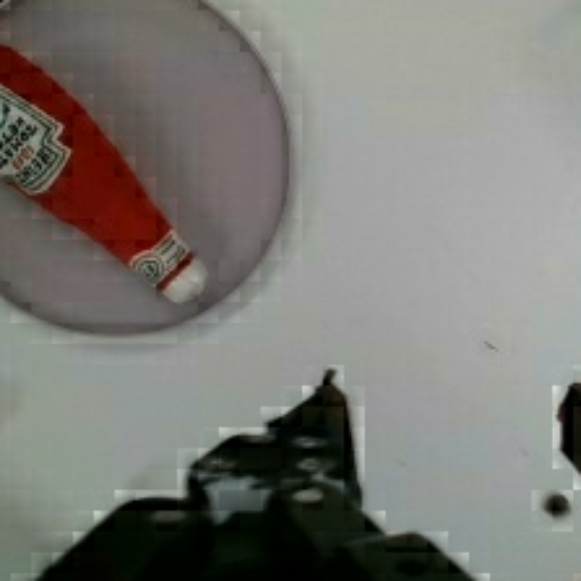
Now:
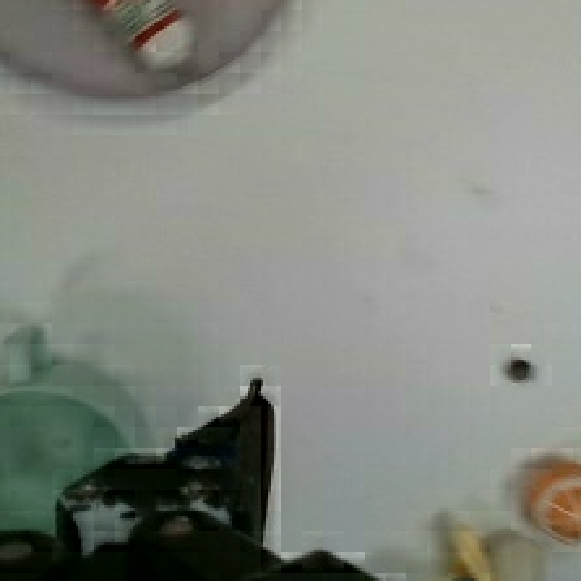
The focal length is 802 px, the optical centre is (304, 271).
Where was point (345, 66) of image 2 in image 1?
out of view
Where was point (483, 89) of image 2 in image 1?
out of view
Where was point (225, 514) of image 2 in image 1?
on the gripper
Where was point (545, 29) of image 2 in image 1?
out of view
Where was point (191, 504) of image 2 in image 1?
on the gripper
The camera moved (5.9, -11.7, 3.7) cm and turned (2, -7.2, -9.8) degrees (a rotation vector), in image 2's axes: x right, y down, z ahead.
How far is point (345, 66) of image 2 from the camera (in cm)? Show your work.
Same point in image 1: out of view, so can't triangulate
Depth ≈ 55.9 cm
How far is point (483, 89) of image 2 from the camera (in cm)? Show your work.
Same point in image 1: out of view, so can't triangulate
Depth ≈ 55.2 cm
